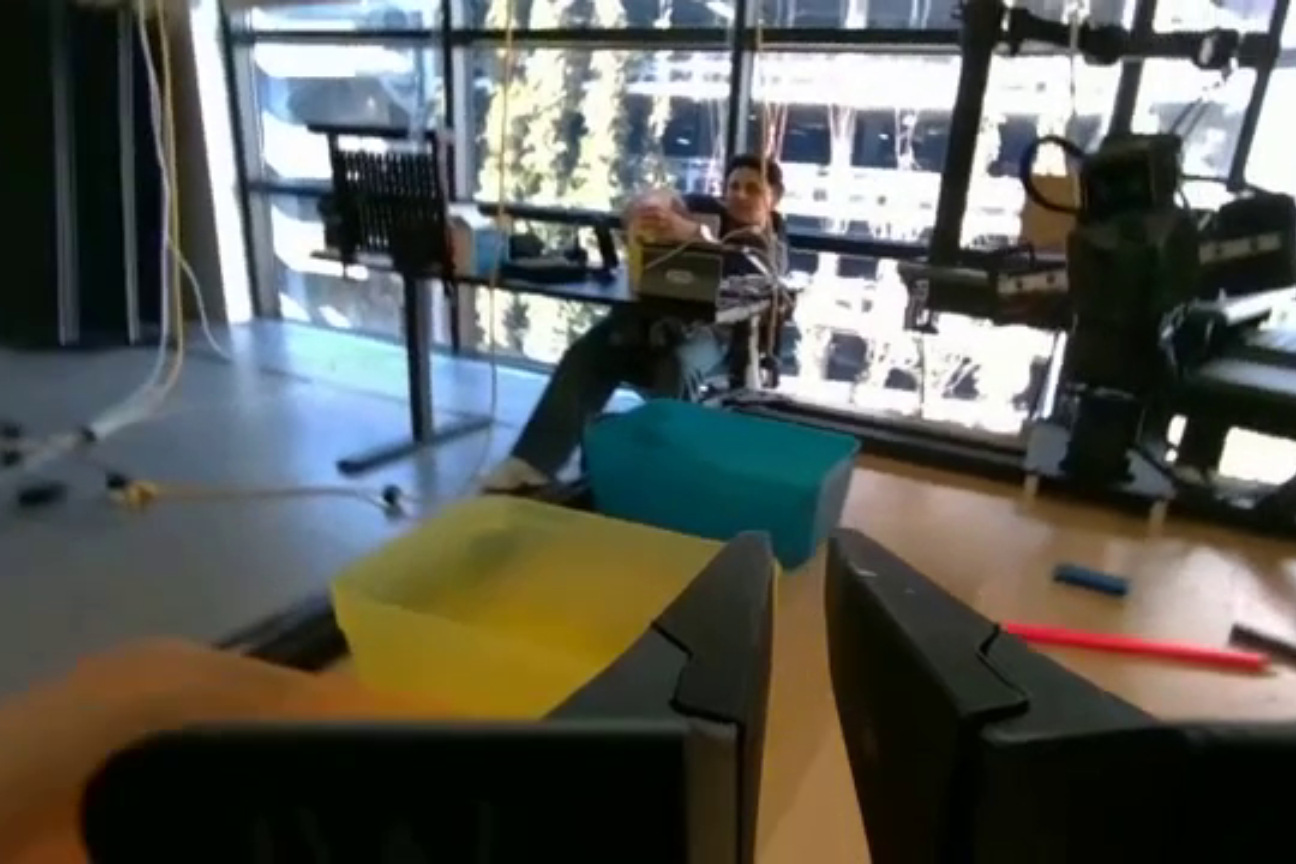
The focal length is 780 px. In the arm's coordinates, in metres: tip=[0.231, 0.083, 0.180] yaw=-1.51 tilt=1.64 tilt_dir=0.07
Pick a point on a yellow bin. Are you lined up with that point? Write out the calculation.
Yellow bin: at (498, 603)
Where the gripper would land, going straight down: below the image
Gap right in the image ≈ -0.124 m
Gap up in the image ≈ 0.313 m
Image right, in the arm's axes = (cos(yaw), sin(yaw)) = (cos(-1.51), sin(-1.51)) = (0.061, -0.998)
Image up, in the arm's axes = (-sin(yaw), cos(yaw)) = (0.998, 0.061)
Move = gap right · image right + gap up · image up = -0.124 · (0.061, -0.998) + 0.313 · (0.998, 0.061) = (0.305, 0.143) m
Target = tip + move = (0.231, 0.083) + (0.305, 0.143) = (0.536, 0.226) m
Length of the move = √(0.305² + 0.143²) = 0.337 m
Lined up (within 0.02 m)? 0.337 ≥ 0.02, so no
